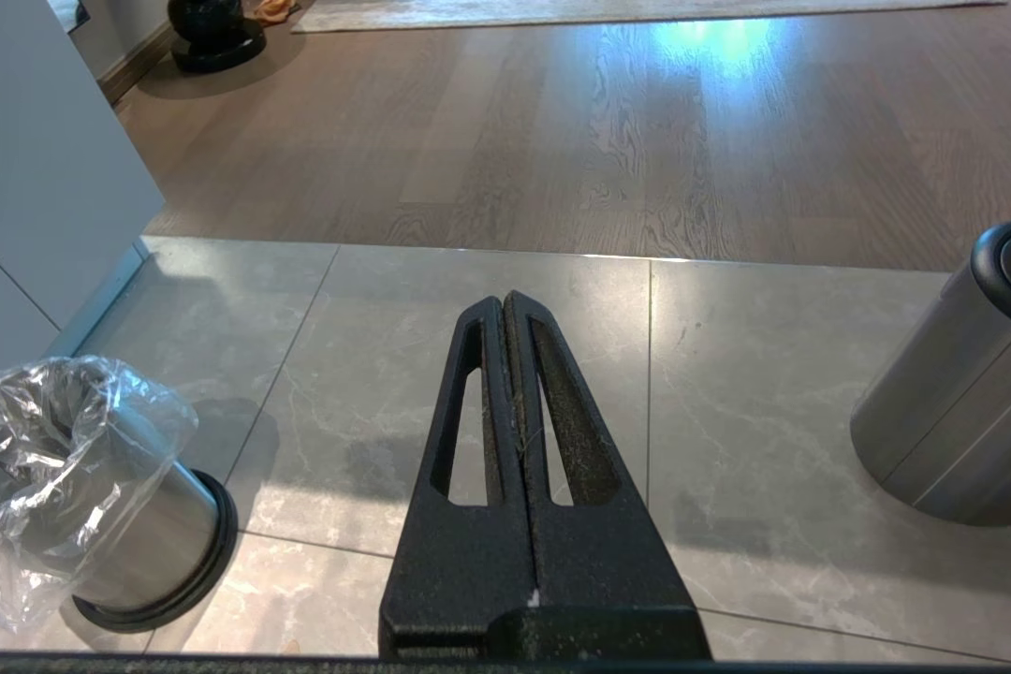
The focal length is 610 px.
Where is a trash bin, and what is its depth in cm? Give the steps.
Position in the image: (64, 506)
Endpoints: (73, 358), (73, 597)
Span in pixels = 597 − 358 = 239 px
Physical span ≈ 24.6 cm
Depth = focal length × physical span / span in pixels = 610 × 24.6 / 239 = 62.8 cm
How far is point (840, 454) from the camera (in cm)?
79.3
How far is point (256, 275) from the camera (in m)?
1.169
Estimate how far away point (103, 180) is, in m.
1.036
